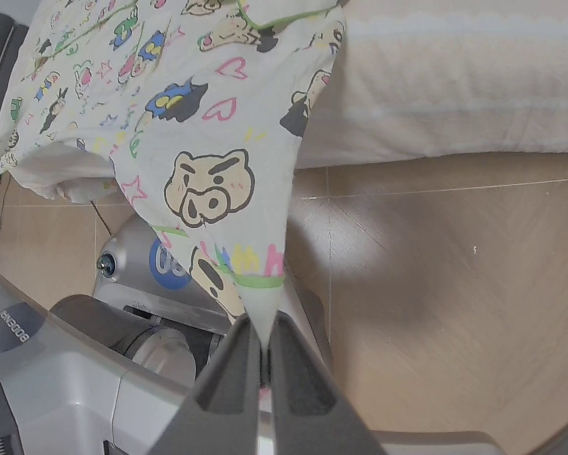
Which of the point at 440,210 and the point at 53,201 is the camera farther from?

I'd go with the point at 53,201.

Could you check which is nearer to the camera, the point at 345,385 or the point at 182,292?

the point at 182,292

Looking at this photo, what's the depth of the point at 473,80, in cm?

Estimated at 15.9 cm.

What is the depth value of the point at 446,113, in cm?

Close to 19.9 cm.

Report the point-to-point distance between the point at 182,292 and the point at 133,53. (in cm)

I'd say 33.1 cm.

